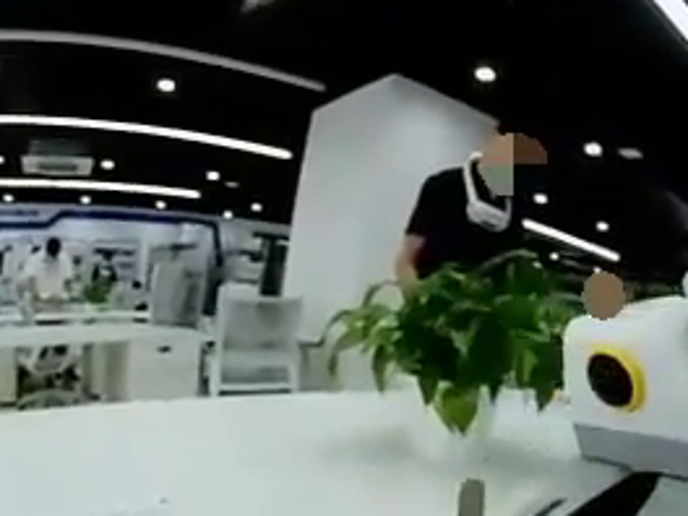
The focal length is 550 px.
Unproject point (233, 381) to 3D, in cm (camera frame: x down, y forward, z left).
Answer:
(64.3, 297.3, 62.4)

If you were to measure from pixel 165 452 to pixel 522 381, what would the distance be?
1.761ft

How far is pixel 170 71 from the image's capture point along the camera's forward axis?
4.24 metres

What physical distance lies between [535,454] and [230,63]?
3805 millimetres

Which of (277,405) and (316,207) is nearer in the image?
(277,405)

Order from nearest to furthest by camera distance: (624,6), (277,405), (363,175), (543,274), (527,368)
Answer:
(527,368)
(543,274)
(277,405)
(624,6)
(363,175)

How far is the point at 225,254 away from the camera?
5.58m

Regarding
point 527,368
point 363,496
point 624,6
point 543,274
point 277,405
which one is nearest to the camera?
point 363,496

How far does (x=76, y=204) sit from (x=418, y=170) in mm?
3644

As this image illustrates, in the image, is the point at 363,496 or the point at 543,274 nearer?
the point at 363,496

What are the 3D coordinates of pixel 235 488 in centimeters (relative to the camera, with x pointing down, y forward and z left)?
(26.6, 62.2, 14.2)

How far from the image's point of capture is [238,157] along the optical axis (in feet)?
18.15

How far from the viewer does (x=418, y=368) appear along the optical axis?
30.83 inches

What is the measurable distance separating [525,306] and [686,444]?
622 mm

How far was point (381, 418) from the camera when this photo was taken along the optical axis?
108.6 centimetres

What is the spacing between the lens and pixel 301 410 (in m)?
1.11

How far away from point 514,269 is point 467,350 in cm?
16.2

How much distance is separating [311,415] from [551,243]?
4405 mm

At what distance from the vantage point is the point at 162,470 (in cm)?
67.2

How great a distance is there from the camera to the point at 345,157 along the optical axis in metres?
3.86

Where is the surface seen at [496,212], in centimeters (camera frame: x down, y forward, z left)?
(-15.4, 170.3, -46.8)

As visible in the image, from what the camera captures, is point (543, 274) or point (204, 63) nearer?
point (543, 274)

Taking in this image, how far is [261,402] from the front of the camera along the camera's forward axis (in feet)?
3.86
